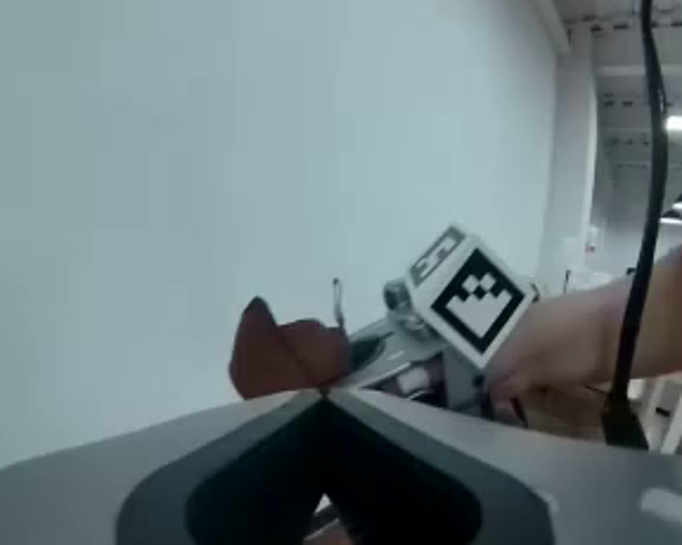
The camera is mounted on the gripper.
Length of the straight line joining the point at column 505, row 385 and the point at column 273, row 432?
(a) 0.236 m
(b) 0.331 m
(a)
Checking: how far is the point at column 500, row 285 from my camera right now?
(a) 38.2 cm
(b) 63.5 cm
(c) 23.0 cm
(c)
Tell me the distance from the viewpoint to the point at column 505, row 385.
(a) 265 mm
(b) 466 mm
(a)
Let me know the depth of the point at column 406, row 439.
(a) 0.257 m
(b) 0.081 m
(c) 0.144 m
(b)
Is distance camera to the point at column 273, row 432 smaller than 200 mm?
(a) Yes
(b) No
(a)
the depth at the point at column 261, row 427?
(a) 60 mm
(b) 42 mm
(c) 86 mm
(c)
